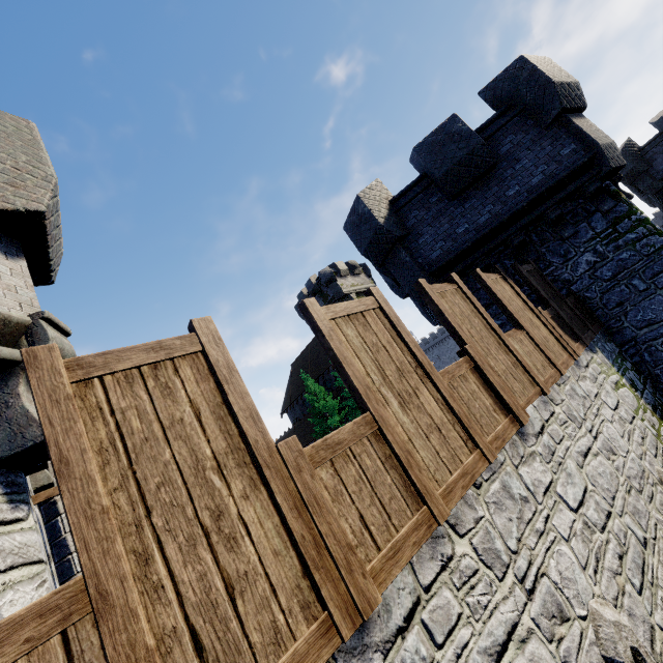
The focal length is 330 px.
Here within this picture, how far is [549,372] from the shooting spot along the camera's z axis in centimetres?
514

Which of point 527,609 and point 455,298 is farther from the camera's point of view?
point 455,298

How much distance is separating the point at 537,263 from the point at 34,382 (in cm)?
998

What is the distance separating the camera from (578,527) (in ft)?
11.3

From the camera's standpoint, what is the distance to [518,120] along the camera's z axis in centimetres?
871

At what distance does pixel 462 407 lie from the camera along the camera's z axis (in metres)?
3.49

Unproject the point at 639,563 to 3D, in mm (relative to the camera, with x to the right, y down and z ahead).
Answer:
(3356, 2521, 3609)

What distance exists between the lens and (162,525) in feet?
5.72

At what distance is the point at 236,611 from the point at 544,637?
7.94 ft

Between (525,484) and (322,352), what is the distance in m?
38.0

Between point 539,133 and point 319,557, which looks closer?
point 319,557

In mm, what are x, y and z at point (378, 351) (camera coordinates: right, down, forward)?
(483, 207, 3396)

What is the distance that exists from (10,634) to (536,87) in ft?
39.2

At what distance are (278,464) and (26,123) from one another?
5.76 metres

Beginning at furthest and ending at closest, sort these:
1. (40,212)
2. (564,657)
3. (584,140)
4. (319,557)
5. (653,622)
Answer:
(584,140) > (40,212) > (653,622) > (564,657) > (319,557)

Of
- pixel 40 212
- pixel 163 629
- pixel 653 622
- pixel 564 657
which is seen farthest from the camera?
pixel 40 212

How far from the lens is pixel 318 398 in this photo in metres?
32.3

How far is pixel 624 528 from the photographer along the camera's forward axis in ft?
12.5

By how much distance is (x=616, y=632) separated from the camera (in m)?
2.79

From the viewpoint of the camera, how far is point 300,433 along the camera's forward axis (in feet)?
138

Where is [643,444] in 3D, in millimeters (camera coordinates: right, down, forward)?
(5090, 1849, 5402)

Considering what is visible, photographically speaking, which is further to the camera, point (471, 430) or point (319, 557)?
point (471, 430)

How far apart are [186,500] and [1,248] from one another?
3939 millimetres
